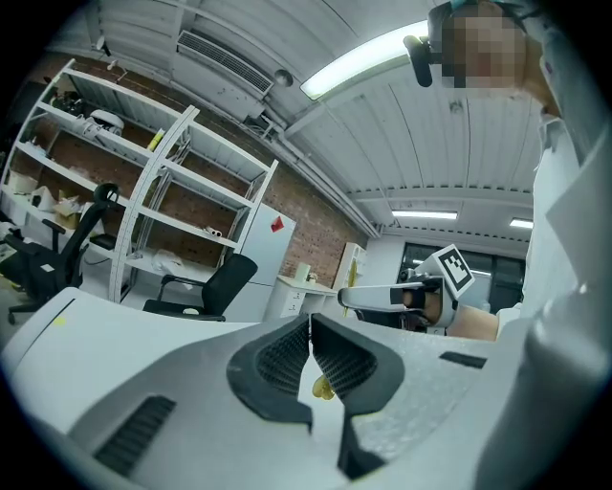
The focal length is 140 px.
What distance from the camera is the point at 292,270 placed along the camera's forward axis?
2.651 meters

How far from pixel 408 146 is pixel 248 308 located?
2882 mm

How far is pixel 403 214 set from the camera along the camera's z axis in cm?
249.7

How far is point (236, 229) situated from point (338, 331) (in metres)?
1.816

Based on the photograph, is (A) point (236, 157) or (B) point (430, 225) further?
(B) point (430, 225)

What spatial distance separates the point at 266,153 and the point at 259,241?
4.886 ft

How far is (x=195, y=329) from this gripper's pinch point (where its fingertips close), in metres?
0.460

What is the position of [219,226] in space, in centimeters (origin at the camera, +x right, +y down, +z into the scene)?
(-115.6, -22.1, 171.6)

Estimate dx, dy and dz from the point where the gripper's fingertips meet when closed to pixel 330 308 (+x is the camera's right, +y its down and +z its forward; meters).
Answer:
(0.451, 1.288, 2.683)

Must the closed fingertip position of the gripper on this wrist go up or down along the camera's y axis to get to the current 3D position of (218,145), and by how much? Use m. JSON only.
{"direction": "up", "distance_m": 1.030}

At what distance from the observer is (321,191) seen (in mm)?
2809

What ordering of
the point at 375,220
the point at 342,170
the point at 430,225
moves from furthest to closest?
the point at 375,220 > the point at 430,225 > the point at 342,170

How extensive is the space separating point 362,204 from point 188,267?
3.678 m

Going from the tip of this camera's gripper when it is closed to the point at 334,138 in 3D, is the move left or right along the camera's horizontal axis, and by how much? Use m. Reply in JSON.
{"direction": "right", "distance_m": 0.387}

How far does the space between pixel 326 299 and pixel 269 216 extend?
2.030 meters

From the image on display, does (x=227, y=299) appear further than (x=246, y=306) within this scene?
No

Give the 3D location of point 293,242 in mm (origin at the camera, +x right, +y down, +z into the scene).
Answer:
(-267, -11, 2589)

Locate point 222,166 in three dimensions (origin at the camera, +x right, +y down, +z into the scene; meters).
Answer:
(-1.098, -0.992, 1.572)

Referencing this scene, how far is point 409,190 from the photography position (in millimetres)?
2221

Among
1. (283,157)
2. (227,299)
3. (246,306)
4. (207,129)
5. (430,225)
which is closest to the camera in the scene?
(227,299)

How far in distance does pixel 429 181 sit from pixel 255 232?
8.979 ft

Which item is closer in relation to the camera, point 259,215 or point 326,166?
point 259,215

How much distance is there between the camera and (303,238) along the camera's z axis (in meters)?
2.737

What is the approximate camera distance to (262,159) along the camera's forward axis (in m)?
1.996

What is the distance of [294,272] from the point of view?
2695 millimetres

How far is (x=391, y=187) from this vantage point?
245.0 centimetres

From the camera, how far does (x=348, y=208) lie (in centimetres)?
308.9
